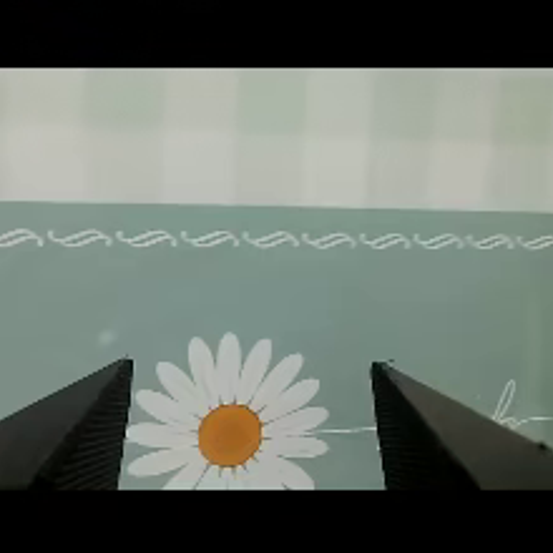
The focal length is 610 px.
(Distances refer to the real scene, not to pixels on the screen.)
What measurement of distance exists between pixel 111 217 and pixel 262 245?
83 mm

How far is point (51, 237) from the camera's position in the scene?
1.022 ft

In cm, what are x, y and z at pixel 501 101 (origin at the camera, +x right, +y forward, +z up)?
(13.3, 36.4, 10.4)

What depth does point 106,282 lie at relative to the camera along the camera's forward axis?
0.320 metres

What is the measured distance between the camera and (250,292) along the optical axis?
1.116ft

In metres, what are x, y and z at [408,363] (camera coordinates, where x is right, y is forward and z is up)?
(0.080, 0.369, -0.053)

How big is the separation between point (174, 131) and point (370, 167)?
113mm

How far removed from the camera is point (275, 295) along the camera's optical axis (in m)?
0.344

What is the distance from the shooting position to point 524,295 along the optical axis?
0.384 metres

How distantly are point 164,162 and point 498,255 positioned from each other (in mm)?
210

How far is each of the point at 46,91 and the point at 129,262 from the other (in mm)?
96

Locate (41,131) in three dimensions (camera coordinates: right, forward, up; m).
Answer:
(-0.119, 0.305, 0.074)

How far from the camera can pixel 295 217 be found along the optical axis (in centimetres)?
34.2

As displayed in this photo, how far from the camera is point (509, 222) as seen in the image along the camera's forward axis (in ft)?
1.232

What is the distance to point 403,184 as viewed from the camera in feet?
1.167

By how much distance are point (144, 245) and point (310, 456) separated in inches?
6.22

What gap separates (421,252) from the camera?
364 mm
